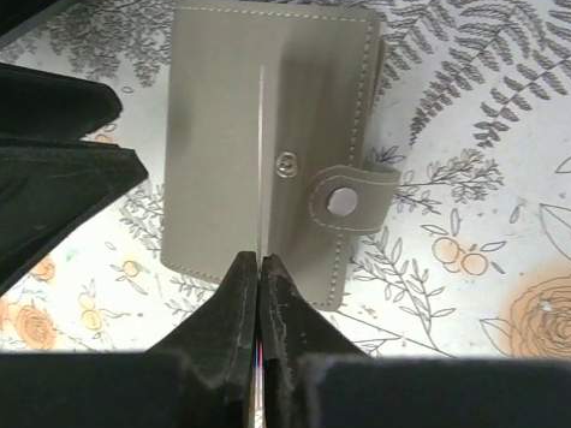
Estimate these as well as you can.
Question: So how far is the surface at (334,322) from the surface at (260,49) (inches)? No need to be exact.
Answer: Around 4 inches.

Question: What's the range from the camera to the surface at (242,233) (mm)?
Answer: I'd estimate 193 millimeters.

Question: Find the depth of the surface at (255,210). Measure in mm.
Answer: Somewhere near 188 millimeters.

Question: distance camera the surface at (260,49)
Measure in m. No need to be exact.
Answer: About 0.17 meters from the camera.

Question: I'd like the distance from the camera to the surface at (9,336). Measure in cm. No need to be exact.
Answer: I'd estimate 29 centimeters.

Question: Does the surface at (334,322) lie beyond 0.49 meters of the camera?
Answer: no

